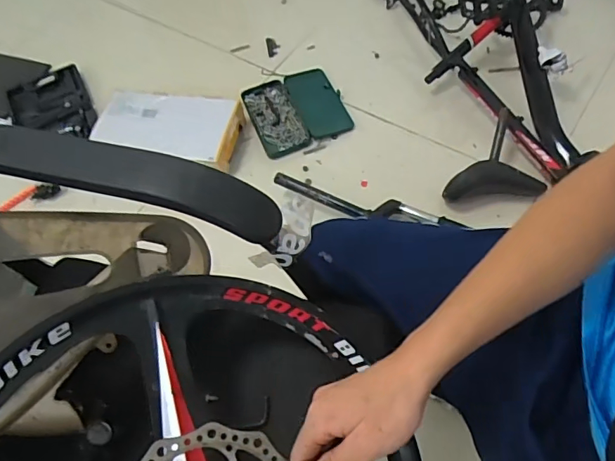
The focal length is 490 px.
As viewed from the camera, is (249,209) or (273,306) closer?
(249,209)

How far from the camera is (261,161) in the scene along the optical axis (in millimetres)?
1221

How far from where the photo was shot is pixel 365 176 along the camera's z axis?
3.859 feet

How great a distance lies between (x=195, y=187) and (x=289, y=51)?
1102mm

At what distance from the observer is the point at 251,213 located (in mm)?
422

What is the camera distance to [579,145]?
109.1 centimetres

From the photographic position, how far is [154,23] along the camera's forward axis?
5.105 feet

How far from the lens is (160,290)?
0.445m

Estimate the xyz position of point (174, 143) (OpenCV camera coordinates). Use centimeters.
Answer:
(-34.3, -22.8, 129.1)

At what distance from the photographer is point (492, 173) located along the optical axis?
1.043 metres

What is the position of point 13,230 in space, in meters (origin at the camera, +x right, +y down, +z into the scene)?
(-0.261, 0.000, 0.454)

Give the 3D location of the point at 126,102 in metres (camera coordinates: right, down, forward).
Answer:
(-0.452, -0.322, 1.257)

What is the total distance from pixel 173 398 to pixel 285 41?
1214mm

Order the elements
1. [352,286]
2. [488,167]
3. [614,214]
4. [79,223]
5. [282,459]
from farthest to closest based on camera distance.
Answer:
[488,167] → [352,286] → [79,223] → [282,459] → [614,214]

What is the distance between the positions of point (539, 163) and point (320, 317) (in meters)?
0.833

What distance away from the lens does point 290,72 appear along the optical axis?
1.367 meters

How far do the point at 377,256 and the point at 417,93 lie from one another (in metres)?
0.853

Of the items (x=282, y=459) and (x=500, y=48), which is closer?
(x=282, y=459)

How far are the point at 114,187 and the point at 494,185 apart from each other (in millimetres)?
861

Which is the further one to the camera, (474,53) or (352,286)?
(474,53)

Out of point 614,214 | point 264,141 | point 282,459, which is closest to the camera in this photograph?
point 614,214

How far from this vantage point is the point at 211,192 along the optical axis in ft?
1.355

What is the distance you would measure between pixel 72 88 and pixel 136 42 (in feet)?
0.864
